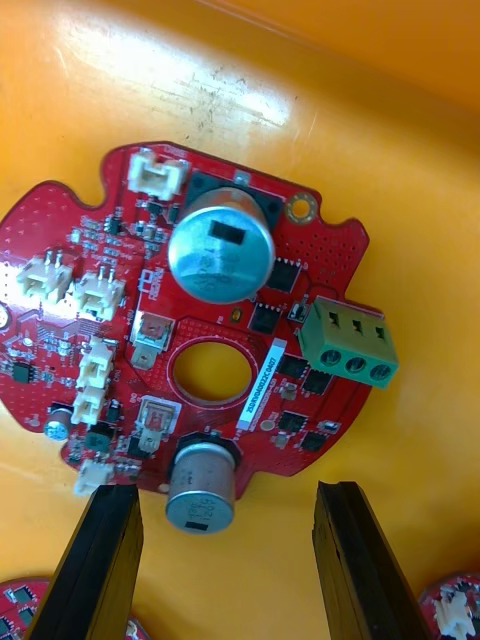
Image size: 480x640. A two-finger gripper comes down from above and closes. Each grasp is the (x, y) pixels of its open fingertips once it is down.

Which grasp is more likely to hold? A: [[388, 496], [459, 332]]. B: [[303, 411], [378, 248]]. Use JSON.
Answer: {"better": "B", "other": "misses"}

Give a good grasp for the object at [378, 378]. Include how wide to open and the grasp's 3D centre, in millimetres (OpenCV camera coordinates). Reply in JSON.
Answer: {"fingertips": [[316, 400], [376, 266]], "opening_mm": 34, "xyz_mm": [25, 6, 87]}

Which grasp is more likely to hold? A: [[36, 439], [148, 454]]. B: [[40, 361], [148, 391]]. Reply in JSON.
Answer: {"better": "B", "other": "misses"}

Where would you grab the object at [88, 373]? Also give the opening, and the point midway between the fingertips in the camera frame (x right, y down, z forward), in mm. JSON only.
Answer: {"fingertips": [[32, 365], [156, 395]], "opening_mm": 29, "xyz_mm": [-32, 17, 93]}

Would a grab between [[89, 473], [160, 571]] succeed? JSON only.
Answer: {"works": false, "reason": "misses"}

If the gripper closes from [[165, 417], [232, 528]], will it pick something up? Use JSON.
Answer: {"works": true}

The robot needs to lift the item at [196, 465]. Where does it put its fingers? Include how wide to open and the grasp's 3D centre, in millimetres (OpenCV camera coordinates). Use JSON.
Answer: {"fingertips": [[125, 469], [278, 481]], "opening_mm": 39, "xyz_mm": [-7, 42, 100]}

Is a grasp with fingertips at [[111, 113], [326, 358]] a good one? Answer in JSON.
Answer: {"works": false, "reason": "blocked"}

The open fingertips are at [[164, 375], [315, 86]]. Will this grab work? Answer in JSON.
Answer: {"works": true}

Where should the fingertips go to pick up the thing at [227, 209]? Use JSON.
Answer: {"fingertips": [[119, 228], [323, 257]]}

